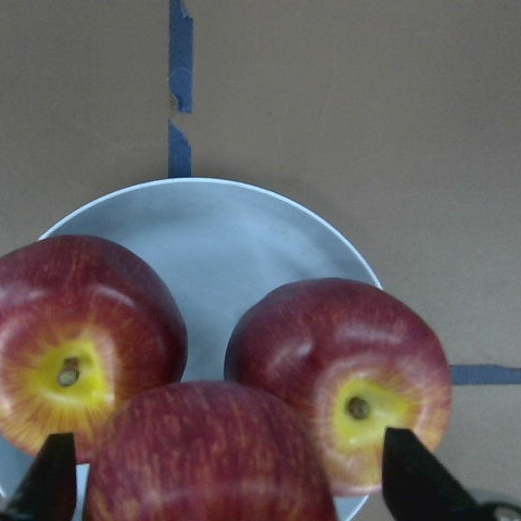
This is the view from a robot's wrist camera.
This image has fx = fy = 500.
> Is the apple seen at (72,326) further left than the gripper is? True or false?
true
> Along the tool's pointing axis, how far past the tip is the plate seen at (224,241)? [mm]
65 mm
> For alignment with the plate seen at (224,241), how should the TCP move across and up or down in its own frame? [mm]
right by 3 mm, up by 60 mm
